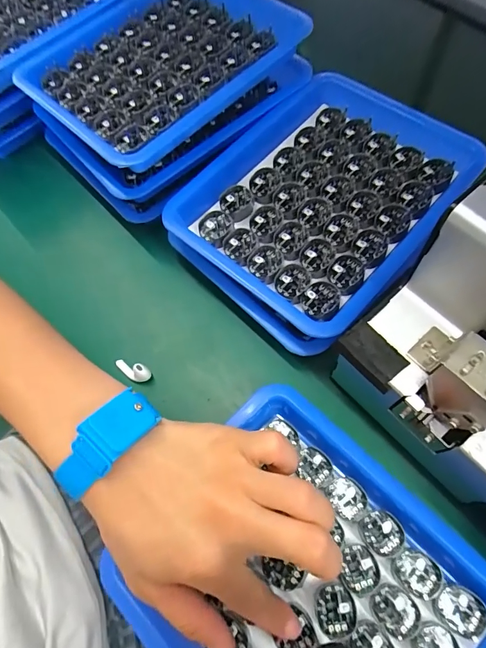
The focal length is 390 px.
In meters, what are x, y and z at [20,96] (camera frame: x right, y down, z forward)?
(-0.206, -0.209, 0.379)

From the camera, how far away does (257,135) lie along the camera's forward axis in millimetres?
346

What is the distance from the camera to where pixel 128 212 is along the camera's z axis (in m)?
0.352

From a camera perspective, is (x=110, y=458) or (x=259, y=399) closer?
(x=110, y=458)

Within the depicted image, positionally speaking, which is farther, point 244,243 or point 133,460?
point 244,243

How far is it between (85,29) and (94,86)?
0.190 feet

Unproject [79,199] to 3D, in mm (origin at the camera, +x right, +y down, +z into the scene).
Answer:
(-168, -127, 413)

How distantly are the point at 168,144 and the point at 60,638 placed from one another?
1.296 feet

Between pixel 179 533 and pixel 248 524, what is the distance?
0.036 meters

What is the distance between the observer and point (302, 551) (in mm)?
187

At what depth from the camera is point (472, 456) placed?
19.8cm

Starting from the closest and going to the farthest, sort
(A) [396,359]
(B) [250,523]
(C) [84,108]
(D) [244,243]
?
(B) [250,523], (A) [396,359], (D) [244,243], (C) [84,108]

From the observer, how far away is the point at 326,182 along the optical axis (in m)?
0.326

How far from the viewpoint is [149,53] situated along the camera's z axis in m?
0.363

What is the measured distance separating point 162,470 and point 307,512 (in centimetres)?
8.0

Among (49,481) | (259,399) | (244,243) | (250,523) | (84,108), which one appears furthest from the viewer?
(49,481)

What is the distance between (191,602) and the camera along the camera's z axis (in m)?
0.211

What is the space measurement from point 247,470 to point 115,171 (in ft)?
0.899

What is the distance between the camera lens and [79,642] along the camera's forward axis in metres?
0.301

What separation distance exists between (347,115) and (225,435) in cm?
28.9

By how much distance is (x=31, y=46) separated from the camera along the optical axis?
364mm

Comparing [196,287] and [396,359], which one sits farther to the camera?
[196,287]

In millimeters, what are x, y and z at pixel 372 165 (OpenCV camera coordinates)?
(107, -130, 328)
